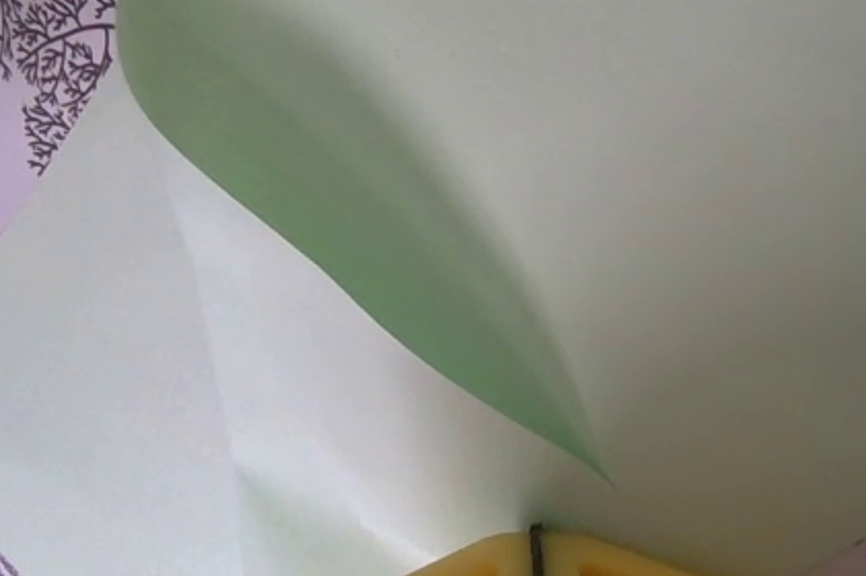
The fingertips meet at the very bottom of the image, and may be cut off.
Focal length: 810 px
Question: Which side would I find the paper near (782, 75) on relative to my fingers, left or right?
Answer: Right, no doubt.

